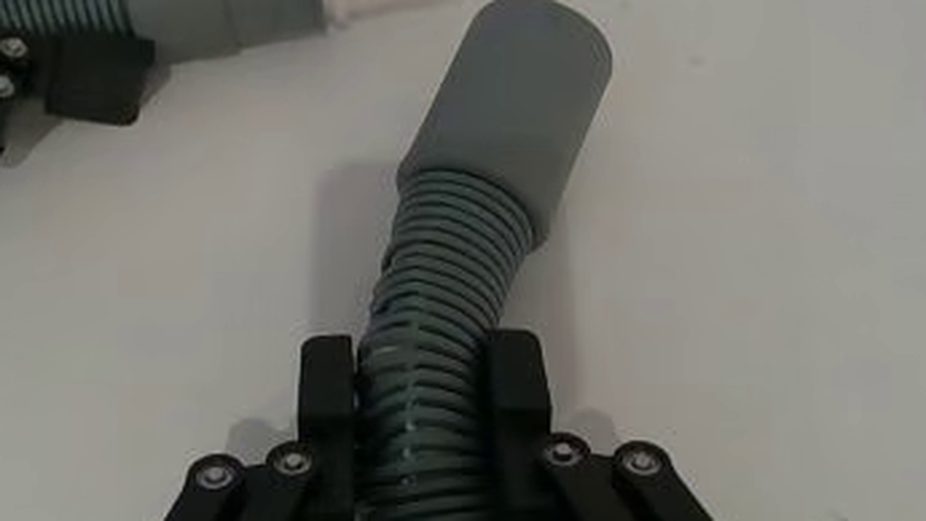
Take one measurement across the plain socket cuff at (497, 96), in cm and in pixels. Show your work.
Real size ~ 2.6 cm
Edge pixels: (446, 72), (583, 139)
Apparent size = sqrt((583 - 446)**2 + (139 - 72)**2) = 153 px
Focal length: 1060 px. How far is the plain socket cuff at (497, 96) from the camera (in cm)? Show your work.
Depth = focal length * real size / apparent size = 1060 * 2.6 / 153 = 18.0 cm
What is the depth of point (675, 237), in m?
0.180
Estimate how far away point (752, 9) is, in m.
0.197
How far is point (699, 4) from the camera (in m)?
0.199
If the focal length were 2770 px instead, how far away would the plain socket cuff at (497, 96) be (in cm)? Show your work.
Depth = focal length * real size / apparent size = 2770 * 2.6 / 153 = 47.1 cm
